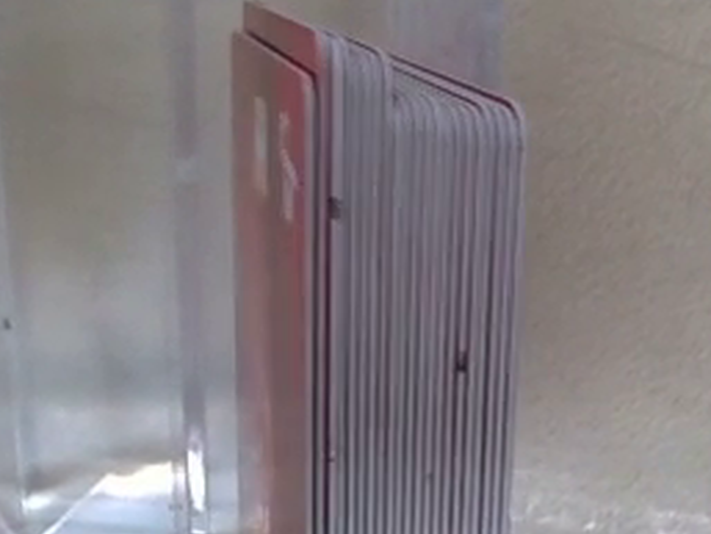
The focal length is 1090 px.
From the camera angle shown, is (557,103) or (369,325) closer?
(369,325)

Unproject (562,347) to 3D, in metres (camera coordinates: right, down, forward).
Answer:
(0.035, 0.013, 0.183)

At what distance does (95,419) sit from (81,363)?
0.035ft

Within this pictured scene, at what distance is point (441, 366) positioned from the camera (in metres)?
0.101

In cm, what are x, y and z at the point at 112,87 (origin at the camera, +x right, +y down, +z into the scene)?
(-4.0, -3.0, 18.0)

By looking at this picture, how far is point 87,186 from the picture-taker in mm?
186

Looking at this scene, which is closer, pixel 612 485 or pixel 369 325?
pixel 369 325

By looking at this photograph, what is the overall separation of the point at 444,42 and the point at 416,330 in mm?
82

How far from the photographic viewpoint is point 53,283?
192 mm

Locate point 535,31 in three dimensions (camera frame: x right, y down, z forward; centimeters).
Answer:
(2.8, -3.7, 16.9)

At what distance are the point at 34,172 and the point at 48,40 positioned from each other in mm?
23

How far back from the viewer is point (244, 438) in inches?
7.35

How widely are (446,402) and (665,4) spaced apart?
91 millimetres

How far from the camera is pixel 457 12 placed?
169 mm

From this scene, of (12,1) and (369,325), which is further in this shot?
(12,1)

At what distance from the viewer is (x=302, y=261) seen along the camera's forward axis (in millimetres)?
97

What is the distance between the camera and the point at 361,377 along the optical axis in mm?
101

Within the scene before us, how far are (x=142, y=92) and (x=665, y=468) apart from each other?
0.109 metres

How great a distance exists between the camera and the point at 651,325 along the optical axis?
179 millimetres

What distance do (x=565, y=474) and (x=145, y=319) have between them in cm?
7.8

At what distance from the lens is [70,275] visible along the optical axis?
0.626ft
